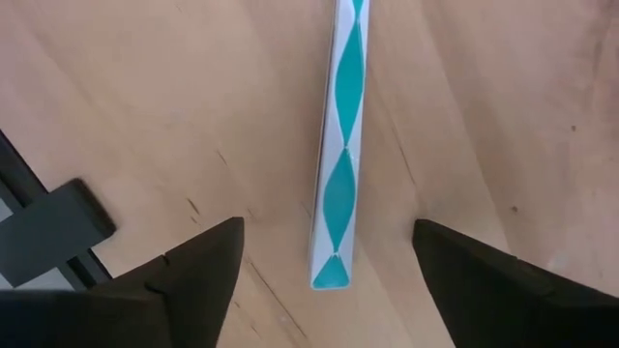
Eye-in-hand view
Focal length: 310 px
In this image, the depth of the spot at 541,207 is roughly 10 cm.
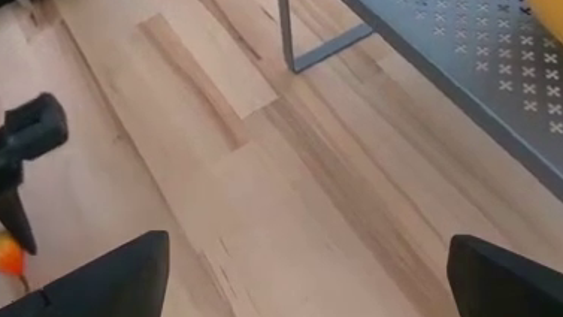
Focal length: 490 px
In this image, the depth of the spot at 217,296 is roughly 36 cm.
